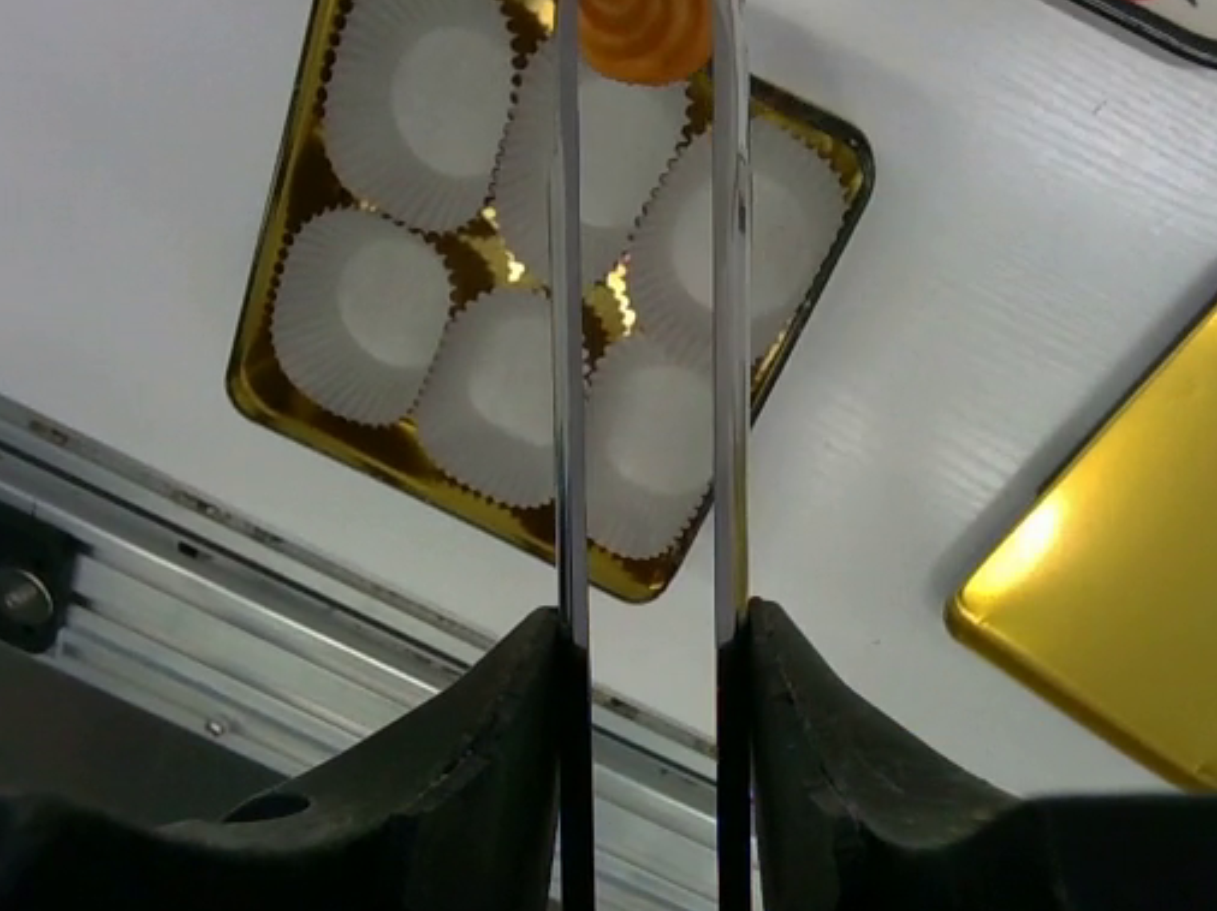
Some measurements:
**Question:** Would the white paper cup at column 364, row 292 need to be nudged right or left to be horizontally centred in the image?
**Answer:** Right

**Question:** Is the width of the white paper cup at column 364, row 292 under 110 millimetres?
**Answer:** Yes

